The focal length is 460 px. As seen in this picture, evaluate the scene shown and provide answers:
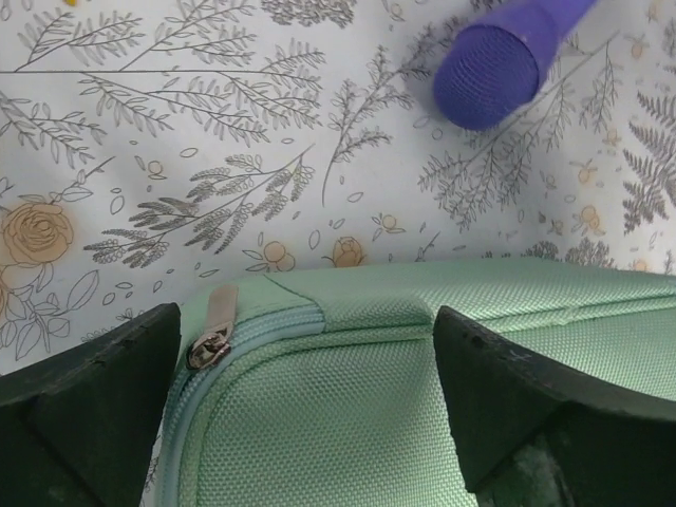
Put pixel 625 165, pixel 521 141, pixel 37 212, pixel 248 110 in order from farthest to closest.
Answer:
1. pixel 625 165
2. pixel 521 141
3. pixel 248 110
4. pixel 37 212

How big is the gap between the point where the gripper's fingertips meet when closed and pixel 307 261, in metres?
0.08

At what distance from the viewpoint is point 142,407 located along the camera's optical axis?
114 mm

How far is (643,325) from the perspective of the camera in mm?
186

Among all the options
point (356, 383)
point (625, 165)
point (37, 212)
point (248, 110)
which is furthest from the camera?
point (625, 165)

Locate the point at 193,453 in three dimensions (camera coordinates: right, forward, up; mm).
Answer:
(-39, 120, -54)

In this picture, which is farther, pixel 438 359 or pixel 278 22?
pixel 278 22

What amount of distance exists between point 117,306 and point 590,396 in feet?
0.61

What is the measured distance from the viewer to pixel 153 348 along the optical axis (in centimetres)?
12.1

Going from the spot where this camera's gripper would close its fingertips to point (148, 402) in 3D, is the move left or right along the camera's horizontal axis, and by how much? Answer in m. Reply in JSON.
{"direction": "left", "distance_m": 0.039}

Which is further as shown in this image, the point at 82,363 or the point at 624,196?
the point at 624,196

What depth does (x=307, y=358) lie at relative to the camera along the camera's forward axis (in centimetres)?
13.5

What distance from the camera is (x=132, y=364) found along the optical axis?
0.352ft

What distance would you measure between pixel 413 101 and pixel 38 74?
17.6 centimetres

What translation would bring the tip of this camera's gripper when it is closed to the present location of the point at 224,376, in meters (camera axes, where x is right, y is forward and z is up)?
(-0.020, -0.023, -0.014)

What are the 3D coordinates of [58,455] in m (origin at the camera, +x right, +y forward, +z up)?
(-0.049, 0.075, -0.035)

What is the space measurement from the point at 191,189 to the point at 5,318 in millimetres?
96

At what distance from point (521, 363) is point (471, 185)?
18.0 centimetres

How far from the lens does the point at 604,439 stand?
0.06 metres

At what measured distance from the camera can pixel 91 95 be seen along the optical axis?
0.19 metres

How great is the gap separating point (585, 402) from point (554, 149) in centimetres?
24.3

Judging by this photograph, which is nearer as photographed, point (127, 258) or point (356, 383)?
point (356, 383)

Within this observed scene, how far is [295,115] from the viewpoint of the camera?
0.727 ft

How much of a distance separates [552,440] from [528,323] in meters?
0.10

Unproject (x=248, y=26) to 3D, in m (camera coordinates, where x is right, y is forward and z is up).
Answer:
(-0.042, 0.210, 0.106)

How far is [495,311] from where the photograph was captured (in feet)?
0.54

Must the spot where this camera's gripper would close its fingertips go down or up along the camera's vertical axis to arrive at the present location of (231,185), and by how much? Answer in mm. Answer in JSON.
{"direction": "up", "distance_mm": 53}
